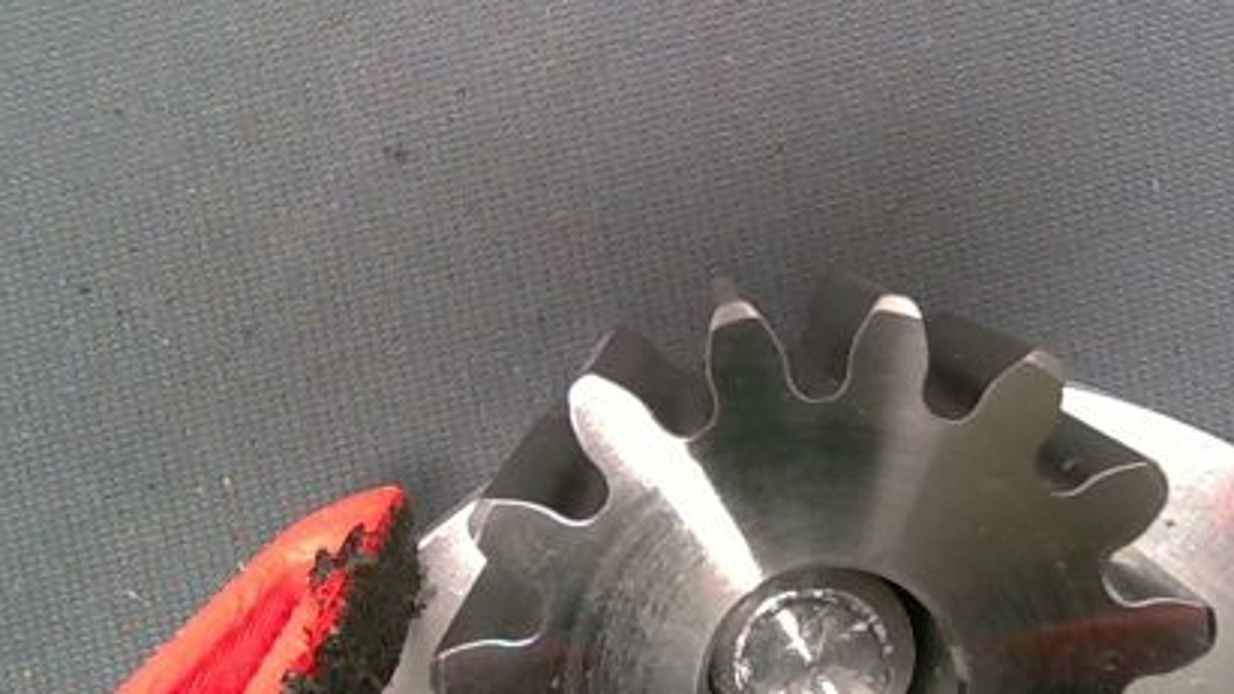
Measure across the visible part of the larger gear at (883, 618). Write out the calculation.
True size ≈ 4.9 cm
Opposite edges: (454, 618), (1211, 618)
Size in the image = 1211 − 454 = 757 px
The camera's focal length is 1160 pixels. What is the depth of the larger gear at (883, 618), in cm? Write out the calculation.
Distance from the camera = focal length × true size ÷ size in the image = 1160 × 4.9 ÷ 757 = 7.5 cm
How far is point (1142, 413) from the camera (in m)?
0.106
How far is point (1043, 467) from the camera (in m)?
0.076
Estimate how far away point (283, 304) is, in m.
0.108
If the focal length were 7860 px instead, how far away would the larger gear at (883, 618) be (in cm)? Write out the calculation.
Distance from the camera = focal length × true size ÷ size in the image = 7860 × 4.9 ÷ 757 = 50.9 cm
